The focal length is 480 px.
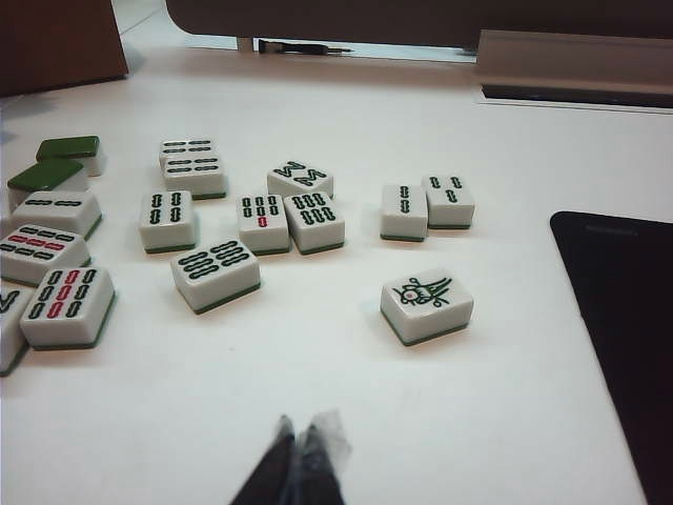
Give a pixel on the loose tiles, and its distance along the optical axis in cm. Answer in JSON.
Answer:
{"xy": [263, 221], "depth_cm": 32.6}

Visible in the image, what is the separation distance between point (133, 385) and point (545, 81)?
2.063ft

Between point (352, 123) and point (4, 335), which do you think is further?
point (352, 123)

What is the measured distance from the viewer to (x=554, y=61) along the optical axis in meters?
0.636

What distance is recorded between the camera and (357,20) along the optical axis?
2.155ft

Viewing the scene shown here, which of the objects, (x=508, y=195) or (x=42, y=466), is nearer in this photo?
(x=42, y=466)

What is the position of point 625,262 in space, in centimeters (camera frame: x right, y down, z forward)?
(19.4, 0.6, 33.3)

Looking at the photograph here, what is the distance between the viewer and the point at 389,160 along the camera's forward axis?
0.454m

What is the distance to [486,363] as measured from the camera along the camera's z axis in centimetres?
26.2

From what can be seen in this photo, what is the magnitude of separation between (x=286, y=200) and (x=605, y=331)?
22.3 centimetres

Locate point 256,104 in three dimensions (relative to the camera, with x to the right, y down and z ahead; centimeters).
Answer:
(-10.4, -17.4, 55.8)

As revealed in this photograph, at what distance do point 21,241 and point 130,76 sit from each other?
1.288ft

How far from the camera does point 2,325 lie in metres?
0.247

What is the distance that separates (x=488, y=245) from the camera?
13.74 inches

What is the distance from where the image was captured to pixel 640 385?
252mm

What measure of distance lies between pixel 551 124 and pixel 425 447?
43.2 cm

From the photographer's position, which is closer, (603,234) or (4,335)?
(4,335)

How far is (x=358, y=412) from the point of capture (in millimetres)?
235
